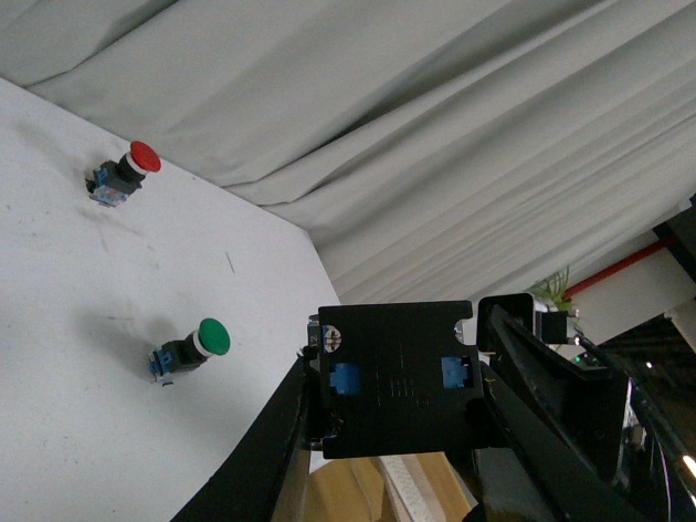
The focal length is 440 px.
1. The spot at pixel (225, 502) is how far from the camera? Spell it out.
six centimetres
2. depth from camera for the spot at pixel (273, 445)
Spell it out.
seven centimetres
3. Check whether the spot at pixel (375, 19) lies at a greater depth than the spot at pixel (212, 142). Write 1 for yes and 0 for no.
0
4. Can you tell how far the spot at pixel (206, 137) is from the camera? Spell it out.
sixty-two centimetres
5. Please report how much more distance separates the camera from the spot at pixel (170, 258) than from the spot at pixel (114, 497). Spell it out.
twenty-one centimetres
